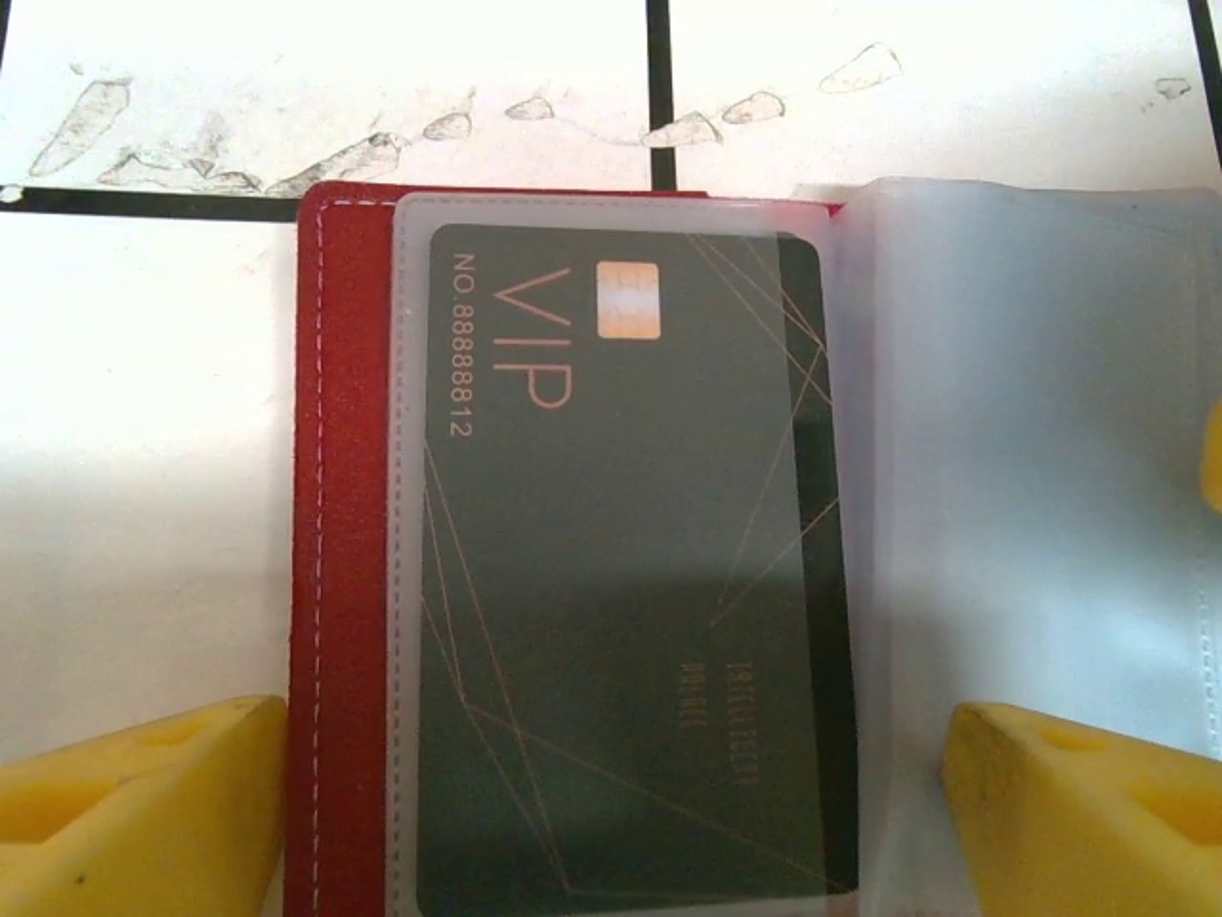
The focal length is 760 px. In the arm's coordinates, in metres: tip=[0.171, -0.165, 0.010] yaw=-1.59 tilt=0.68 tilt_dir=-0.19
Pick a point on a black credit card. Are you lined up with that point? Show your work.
Black credit card: at (638, 740)
Spot straight below the gripper: (618, 738)
Gap right in the picture ~ 0.002 m
Gap up in the picture ~ 0.000 m
Picture right, in the arm's axes = (cos(yaw), sin(yaw)) = (cos(-1.59), sin(-1.59)) = (-0.019, -1.000)
Picture up, in the arm's axes = (-sin(yaw), cos(yaw)) = (1.000, -0.019)
Move = gap right * picture right + gap up * picture up = 0.002 * (-0.019, -1.000) + 0.000 * (1.000, -0.019) = (0.000, -0.002) m
Goal = tip + move = (0.171, -0.165) + (0.000, -0.002) = (0.171, -0.167) m
Length of the move = sqrt(0.000**2 + (-0.002)**2) = 0.002 m
Lined up (within 0.02 m)? 0.002 < 0.02, so yes
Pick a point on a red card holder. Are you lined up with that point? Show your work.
Red card holder: at (346, 220)
Spot straight below the gripper: (618, 738)
Gap right in the picture ~ -0.037 m
Gap up in the picture ~ 0.067 m
Picture right, in the arm's axes = (cos(yaw), sin(yaw)) = (cos(-1.59), sin(-1.59)) = (-0.019, -1.000)
Picture up, in the arm's axes = (-sin(yaw), cos(yaw)) = (1.000, -0.019)
Move = gap right * picture right + gap up * picture up = -0.037 * (-0.019, -1.000) + 0.067 * (1.000, -0.019) = (0.068, 0.036) m
Goal = tip + move = (0.171, -0.165) + (0.068, 0.036) = (0.239, -0.129) m
Length of the move = sqrt(0.068**2 + 0.036**2) = 0.077 m
Lined up (within 0.02 m)? 0.077 >= 0.02, so no
